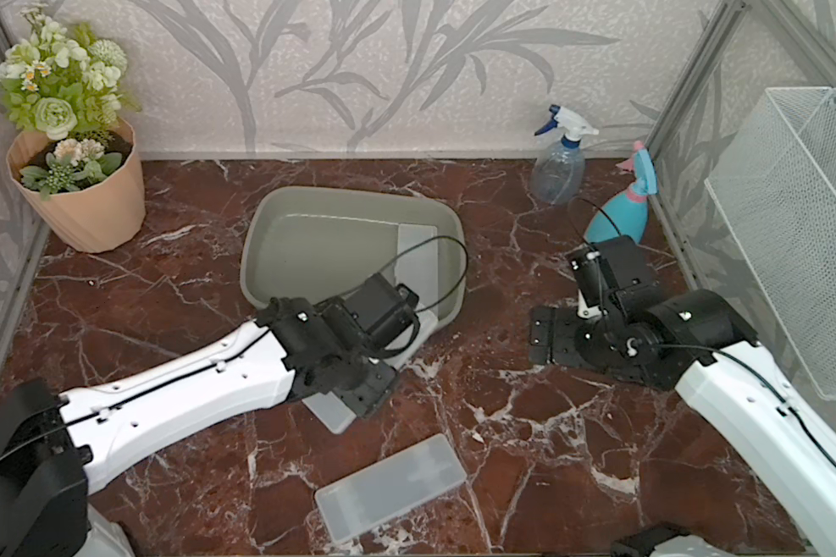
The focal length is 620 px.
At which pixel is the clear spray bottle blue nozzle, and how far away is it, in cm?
(558, 173), 116.7 cm
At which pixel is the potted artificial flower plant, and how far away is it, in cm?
(80, 165), 95.8 cm
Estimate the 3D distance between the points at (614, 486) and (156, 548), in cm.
61.3
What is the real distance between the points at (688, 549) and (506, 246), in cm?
54.7
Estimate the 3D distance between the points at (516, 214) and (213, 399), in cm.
80.5
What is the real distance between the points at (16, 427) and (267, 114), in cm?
84.2
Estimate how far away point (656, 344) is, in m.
0.53
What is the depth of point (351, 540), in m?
0.80
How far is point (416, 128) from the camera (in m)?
1.23
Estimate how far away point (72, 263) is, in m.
1.08
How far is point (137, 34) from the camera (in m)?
1.06
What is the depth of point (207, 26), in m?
1.05
